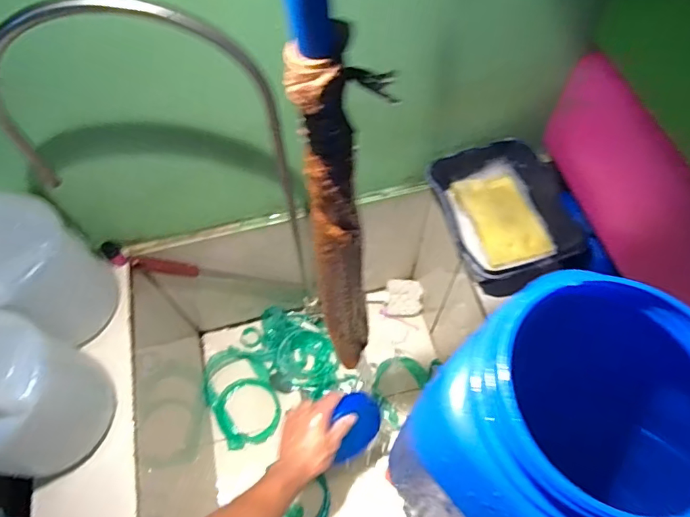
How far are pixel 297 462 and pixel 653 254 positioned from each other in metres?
0.50

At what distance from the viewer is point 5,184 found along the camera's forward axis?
0.74 m

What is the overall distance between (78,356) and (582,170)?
0.70 meters

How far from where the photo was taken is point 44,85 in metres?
0.45

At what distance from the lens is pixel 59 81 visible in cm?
45.8

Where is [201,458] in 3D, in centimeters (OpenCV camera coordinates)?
(-28.4, 39.5, 93.9)

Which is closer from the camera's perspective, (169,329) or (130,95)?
(130,95)

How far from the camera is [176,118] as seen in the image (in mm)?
620

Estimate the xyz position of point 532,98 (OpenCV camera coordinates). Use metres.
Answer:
(0.251, -0.215, 0.639)

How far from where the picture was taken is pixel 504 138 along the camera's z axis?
27.91 inches

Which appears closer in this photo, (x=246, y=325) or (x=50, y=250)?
(x=50, y=250)

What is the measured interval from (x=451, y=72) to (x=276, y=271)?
0.74 metres

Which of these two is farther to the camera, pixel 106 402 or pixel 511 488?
pixel 106 402

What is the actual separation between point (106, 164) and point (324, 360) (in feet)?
1.94

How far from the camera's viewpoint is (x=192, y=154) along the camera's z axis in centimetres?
68.2

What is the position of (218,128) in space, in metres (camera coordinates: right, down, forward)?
(-0.179, -0.184, 0.672)

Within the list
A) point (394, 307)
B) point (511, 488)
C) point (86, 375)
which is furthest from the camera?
point (394, 307)

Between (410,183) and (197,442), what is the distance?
652mm

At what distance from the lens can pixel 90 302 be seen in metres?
0.63

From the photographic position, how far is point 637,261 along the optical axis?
57.3 cm

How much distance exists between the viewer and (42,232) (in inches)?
21.03

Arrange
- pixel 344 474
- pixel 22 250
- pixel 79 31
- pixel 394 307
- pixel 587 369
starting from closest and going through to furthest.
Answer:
1. pixel 587 369
2. pixel 79 31
3. pixel 22 250
4. pixel 344 474
5. pixel 394 307

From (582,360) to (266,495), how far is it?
36.3 centimetres
